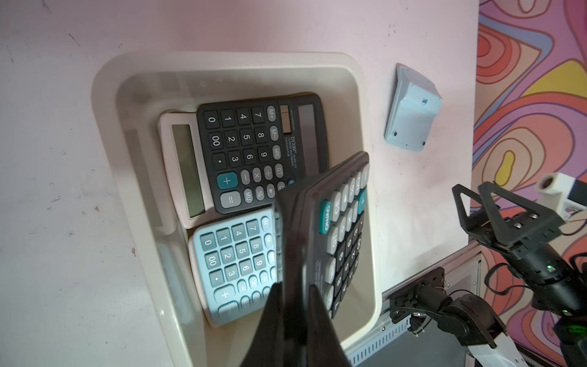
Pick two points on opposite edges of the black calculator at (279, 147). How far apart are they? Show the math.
Actual size ≈ 14.6 cm
Edge pixels: (204, 160), (326, 140)
Size in the image = √((326 − 204)² + (160 − 140)²) = 124 px
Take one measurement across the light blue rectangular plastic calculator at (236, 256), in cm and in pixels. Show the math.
Actual size ≈ 12.0 cm
Edge pixels: (226, 218), (251, 311)
Size in the image = √((251 − 226)² + (311 − 218)²) = 96 px
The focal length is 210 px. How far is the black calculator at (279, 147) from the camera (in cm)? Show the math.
Distance from the camera = focal length × actual size / size in the image = 210 × 14.6 / 124 = 24.7 cm
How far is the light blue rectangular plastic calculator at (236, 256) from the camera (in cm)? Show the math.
Distance from the camera = focal length × actual size / size in the image = 210 × 12.0 / 96 = 26.2 cm
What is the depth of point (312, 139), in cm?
26.0
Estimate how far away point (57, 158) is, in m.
0.219
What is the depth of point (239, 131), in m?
0.234
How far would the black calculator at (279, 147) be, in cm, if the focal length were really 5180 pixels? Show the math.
Distance from the camera = focal length × actual size / size in the image = 5180 × 14.6 / 124 = 609.9 cm
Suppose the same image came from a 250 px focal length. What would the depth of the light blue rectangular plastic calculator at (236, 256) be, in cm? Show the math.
Distance from the camera = focal length × actual size / size in the image = 250 × 12.0 / 96 = 31.2 cm
